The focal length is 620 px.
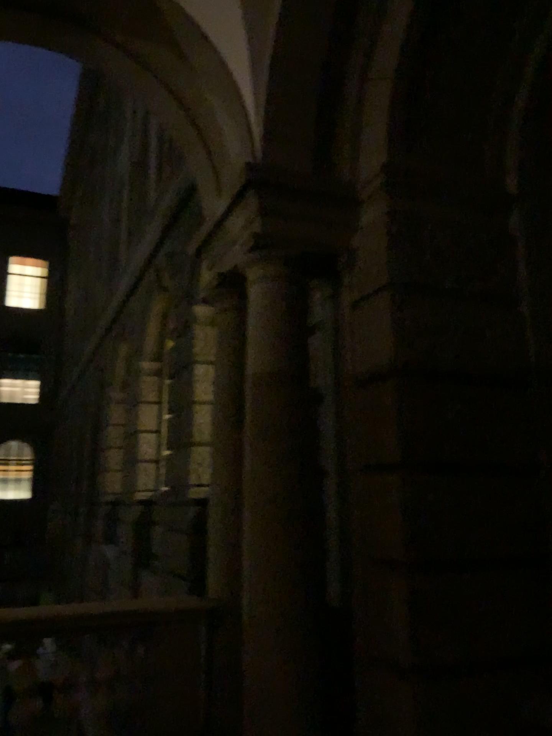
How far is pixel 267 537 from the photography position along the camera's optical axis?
3.31 m

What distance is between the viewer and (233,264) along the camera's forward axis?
4176 millimetres

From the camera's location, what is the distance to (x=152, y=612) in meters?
3.63

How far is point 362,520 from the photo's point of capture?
3.52 meters

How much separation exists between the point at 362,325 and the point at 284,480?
1.04 meters

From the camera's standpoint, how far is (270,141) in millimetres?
3787

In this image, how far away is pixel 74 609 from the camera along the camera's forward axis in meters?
3.47

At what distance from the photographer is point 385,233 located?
11.9 feet

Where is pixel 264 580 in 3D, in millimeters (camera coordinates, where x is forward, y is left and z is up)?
(3266, 55, -1170)

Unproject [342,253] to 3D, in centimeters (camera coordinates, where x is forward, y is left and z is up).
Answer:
(391, -43, 68)

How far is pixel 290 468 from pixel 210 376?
116cm

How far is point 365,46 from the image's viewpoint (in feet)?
12.9

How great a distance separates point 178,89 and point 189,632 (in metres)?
3.67

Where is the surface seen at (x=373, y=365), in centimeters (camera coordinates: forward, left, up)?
(357, -57, -3)

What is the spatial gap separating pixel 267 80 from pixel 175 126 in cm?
119

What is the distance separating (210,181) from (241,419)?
5.79 ft

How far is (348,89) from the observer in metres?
3.97
